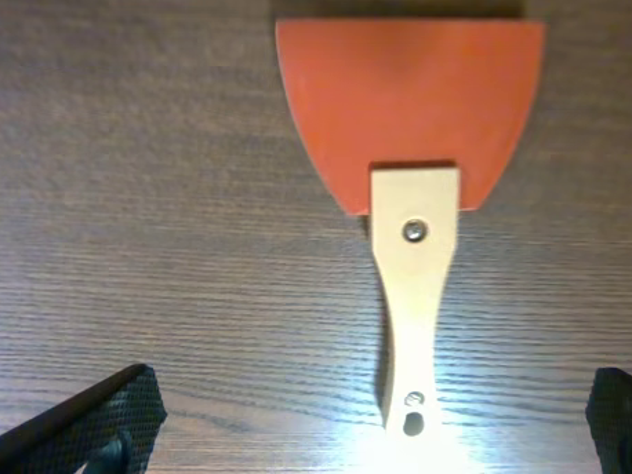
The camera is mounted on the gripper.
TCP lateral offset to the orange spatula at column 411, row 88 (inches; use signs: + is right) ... 0.6
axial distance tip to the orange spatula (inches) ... 4.2
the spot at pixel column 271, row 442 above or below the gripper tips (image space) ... below
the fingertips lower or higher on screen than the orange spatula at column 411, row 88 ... lower
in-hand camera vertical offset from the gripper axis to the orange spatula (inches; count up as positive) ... 1.9
